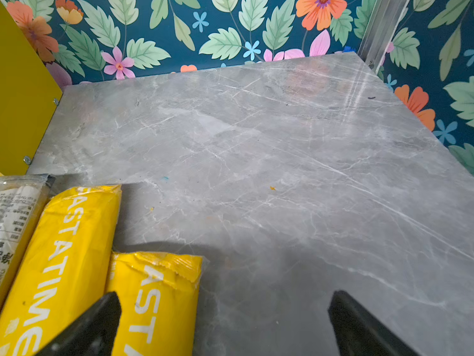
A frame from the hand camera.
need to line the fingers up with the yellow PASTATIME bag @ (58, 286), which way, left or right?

left

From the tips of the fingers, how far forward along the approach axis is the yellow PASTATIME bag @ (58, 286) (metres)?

0.033

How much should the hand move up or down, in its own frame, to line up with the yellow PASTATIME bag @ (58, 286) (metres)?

down: 0.032

